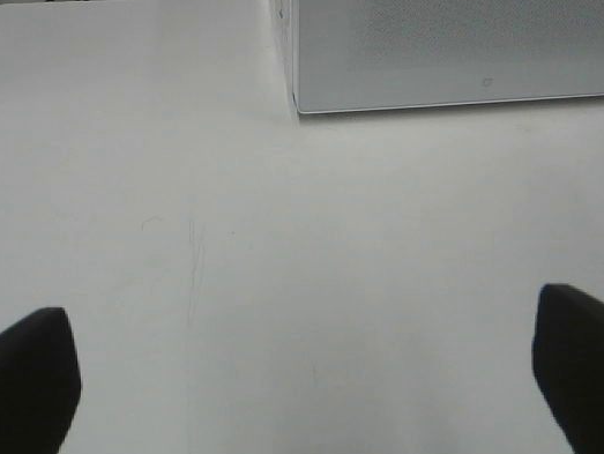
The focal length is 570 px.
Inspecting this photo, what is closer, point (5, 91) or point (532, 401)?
point (532, 401)

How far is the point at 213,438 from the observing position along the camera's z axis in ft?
1.17

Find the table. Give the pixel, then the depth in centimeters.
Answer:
(229,233), 45.3 centimeters

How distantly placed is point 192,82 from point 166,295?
24.8 centimetres

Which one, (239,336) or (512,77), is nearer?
(239,336)

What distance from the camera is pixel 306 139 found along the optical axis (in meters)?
0.52

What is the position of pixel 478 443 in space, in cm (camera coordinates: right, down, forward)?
(10.7, 13.1, 35.5)

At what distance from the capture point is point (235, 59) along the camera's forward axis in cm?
59.6

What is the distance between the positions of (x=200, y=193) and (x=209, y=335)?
0.434 ft

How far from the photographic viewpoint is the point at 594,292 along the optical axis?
16.58 inches

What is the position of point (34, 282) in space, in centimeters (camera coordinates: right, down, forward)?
(-19.6, 4.0, 42.5)

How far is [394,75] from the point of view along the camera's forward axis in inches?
19.50

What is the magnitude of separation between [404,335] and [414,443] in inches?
2.80

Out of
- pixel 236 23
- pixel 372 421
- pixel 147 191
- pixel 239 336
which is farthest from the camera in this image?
pixel 236 23

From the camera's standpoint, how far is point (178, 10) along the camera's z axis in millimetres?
653

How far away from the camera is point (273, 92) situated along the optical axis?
1.846 feet

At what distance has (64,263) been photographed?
1.427 feet

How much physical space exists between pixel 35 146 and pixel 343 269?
11.84 inches
